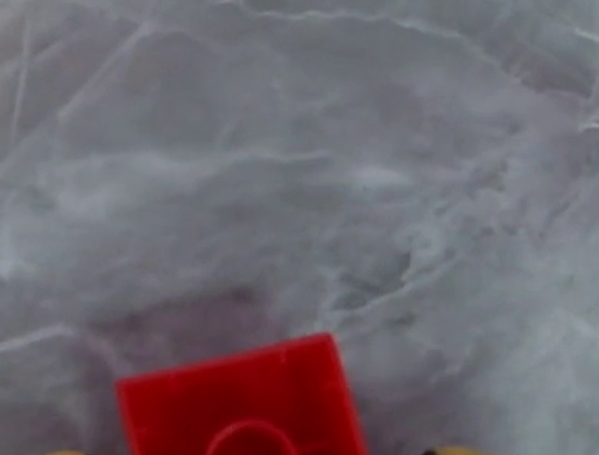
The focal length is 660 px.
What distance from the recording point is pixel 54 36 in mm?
130

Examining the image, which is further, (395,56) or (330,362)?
(395,56)

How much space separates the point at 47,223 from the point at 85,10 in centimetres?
5.0

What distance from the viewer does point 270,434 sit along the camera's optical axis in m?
0.088

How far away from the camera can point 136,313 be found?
113 mm

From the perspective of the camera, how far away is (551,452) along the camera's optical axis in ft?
0.373

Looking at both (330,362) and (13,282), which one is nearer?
(330,362)

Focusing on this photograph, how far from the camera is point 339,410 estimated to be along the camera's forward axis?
8.9cm

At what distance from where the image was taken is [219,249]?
0.119 metres

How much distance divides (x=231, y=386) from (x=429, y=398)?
1.68 inches

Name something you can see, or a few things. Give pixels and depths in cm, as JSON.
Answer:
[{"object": "grey marble table", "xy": [314, 138], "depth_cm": 12.9}, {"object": "single red brick", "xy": [245, 440], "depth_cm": 8.8}]

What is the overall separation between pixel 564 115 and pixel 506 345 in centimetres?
5.7

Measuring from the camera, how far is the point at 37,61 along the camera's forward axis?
12.7 centimetres

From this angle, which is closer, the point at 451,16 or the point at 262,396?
the point at 262,396

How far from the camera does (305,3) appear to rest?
0.141 meters

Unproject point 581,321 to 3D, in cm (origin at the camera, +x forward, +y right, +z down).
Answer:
(12.4, 5.8, 2.0)

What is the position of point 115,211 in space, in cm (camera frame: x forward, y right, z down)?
(11.9, -3.4, -0.3)
